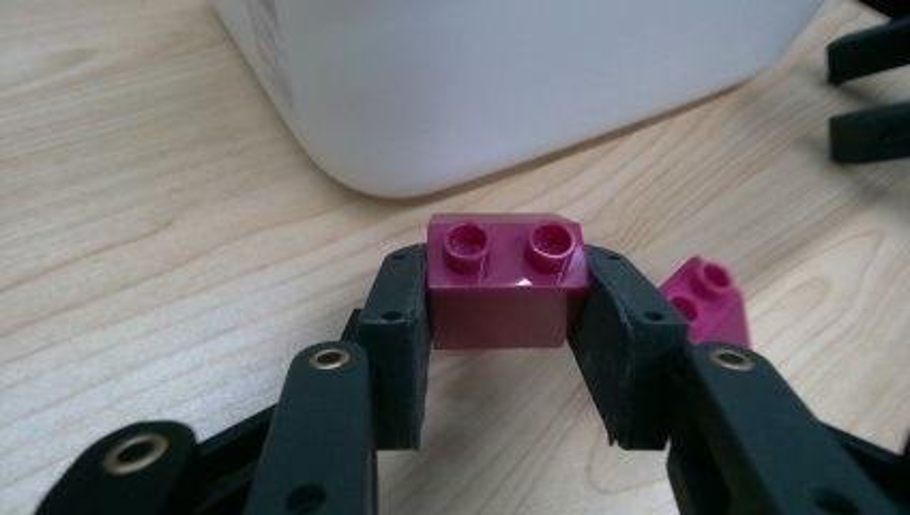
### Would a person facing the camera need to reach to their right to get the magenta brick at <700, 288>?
no

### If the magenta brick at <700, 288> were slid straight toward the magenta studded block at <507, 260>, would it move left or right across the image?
left

